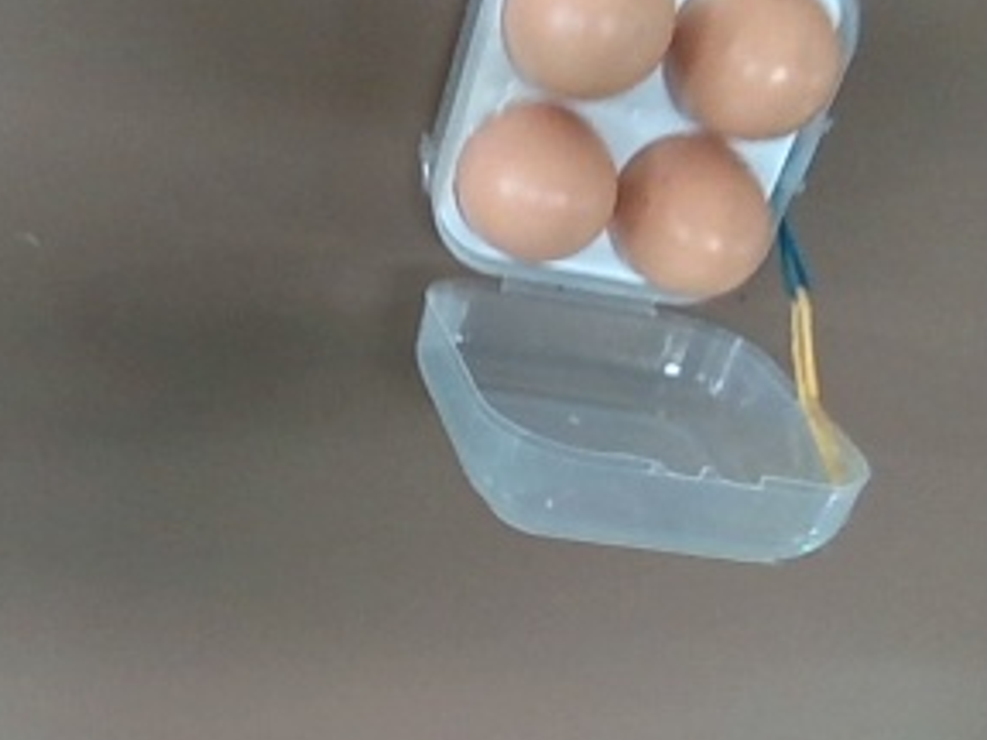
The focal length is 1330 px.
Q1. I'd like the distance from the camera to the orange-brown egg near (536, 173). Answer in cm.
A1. The depth is 35.2 cm.

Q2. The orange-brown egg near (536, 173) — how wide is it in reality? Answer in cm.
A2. 4.1 cm

